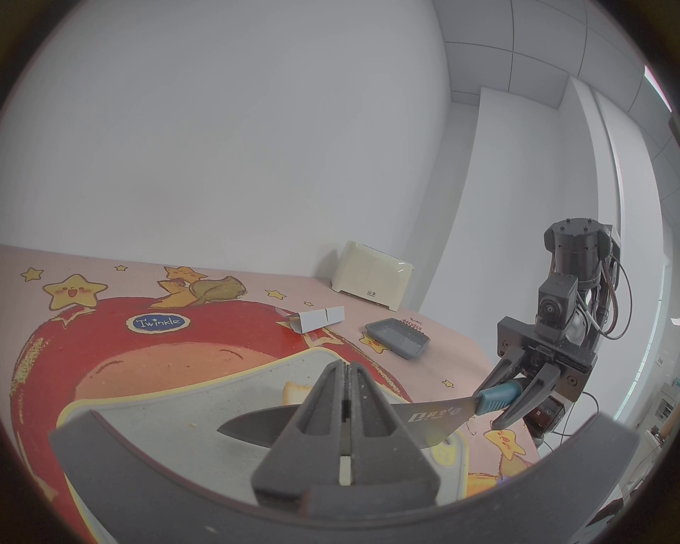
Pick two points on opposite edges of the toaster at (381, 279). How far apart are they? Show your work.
Physical size ≈ 23.1 cm
Edges: (338, 263), (405, 289)
Size in the image = √((405 − 338)² + (289 − 263)²) = 72 px
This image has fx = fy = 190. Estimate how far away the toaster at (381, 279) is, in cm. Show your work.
Distance from the camera = focal length × physical size / size in the image = 190 × 23.1 / 72 = 61.0 cm
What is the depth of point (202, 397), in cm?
9.4
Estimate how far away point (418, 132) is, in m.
0.91
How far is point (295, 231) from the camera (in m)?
0.49
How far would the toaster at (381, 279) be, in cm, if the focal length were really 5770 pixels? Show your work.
Distance from the camera = focal length × physical size / size in the image = 5770 × 23.1 / 72 = 1851.2 cm
